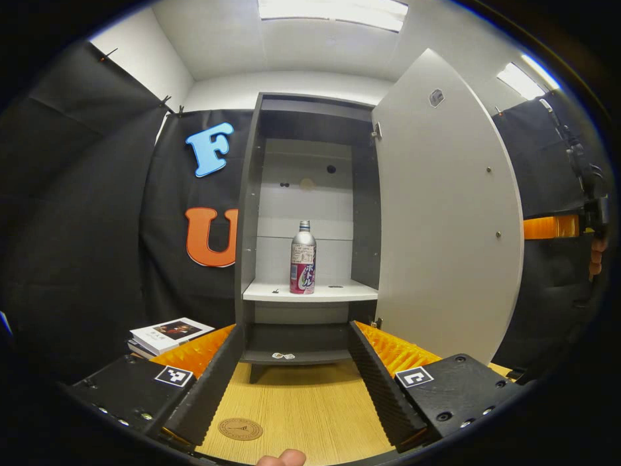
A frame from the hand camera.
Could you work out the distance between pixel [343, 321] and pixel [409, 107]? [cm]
Approximately 77.9 cm.
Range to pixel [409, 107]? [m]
Approximately 0.352 m.
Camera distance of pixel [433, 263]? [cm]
Approximately 32.9 cm.
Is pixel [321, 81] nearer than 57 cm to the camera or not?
No.
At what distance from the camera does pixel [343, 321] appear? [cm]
Approximately 71.7 cm.
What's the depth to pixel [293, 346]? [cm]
Approximately 52.2 cm.
